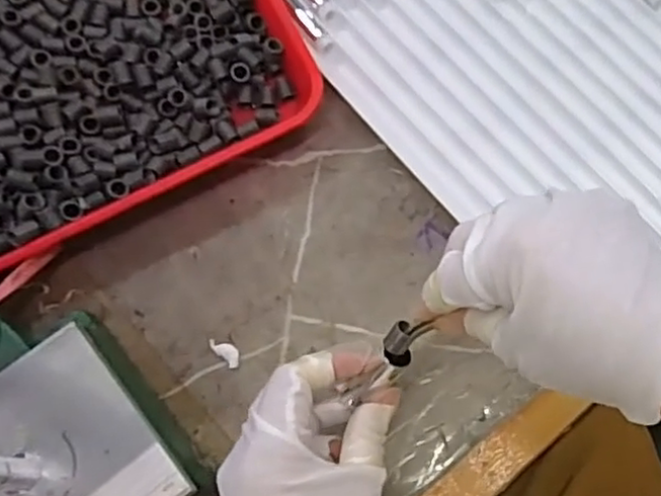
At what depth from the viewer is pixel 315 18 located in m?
0.506

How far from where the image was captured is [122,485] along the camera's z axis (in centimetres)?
38.3

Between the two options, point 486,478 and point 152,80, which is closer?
point 486,478

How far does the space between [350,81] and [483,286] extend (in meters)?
0.263

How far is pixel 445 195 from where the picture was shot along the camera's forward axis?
0.438 meters

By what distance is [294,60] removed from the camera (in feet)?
1.587

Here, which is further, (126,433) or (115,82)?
(115,82)

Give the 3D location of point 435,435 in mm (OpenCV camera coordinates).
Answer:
(65, 115, 407)

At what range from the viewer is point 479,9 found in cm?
49.1

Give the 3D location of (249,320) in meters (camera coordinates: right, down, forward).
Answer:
(-0.047, 0.048, 0.459)

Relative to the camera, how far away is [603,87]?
1.473 ft

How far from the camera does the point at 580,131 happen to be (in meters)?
0.439

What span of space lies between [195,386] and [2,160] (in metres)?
0.187

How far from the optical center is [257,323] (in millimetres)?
456

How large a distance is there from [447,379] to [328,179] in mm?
162

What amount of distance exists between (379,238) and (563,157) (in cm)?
13.4

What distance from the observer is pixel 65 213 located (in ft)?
1.559

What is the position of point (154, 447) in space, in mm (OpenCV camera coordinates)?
(-87, 106, 382)

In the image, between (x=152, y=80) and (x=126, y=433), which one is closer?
(x=126, y=433)

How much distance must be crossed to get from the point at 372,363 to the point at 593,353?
0.426 ft

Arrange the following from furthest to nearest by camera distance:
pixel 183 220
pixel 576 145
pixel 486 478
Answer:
pixel 183 220, pixel 576 145, pixel 486 478

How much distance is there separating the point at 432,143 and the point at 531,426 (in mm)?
196

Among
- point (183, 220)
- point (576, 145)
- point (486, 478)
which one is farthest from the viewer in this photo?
point (183, 220)
